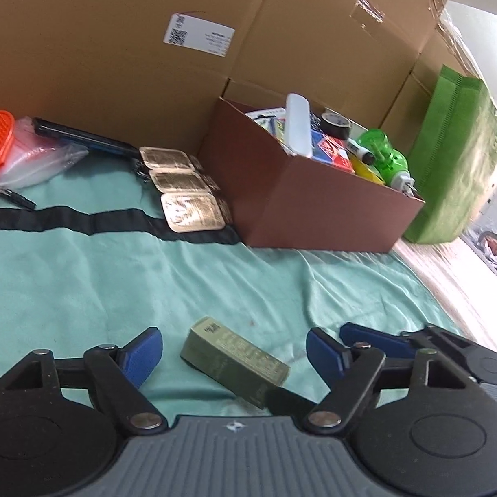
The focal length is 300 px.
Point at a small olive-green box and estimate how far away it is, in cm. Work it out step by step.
Location: (235, 362)
Edge pixels: (188, 333), (274, 388)
Apparent size = √((274 - 188)² + (388 - 333)²) = 102 px
Real size ≈ 5.3 cm
Distance = focal length × real size / apparent size = 300 × 5.3 / 102 = 15.6 cm
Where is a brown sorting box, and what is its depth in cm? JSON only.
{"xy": [304, 203], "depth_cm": 28.1}
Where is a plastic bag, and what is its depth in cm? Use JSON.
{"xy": [35, 158], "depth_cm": 22.6}
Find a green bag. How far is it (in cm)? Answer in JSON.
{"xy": [454, 162], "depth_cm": 41.5}
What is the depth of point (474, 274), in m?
0.629
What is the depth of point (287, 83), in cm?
36.3
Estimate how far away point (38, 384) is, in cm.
7.9
